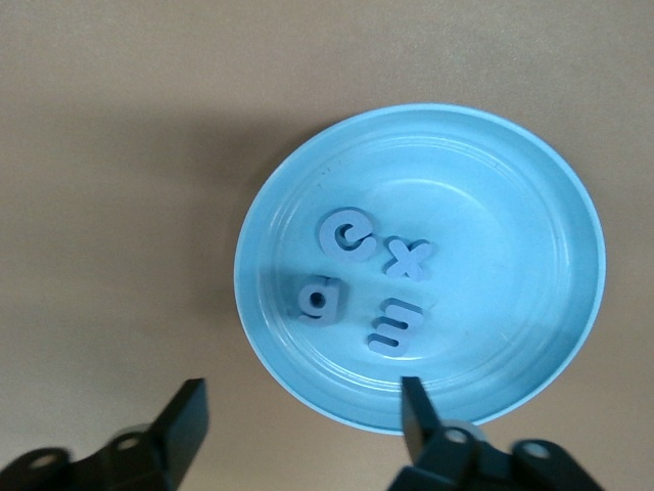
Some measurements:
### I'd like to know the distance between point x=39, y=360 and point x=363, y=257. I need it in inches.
That's roughly 9.7 inches.

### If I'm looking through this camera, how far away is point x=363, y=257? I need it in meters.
Estimated at 0.228 meters.

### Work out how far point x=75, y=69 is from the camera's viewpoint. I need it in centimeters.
21.2 centimeters.

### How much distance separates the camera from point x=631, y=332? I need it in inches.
The camera is 9.4 inches from point x=631, y=332.

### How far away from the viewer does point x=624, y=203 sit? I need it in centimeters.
Maybe 21.4 centimeters.

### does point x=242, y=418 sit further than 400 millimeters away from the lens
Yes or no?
no

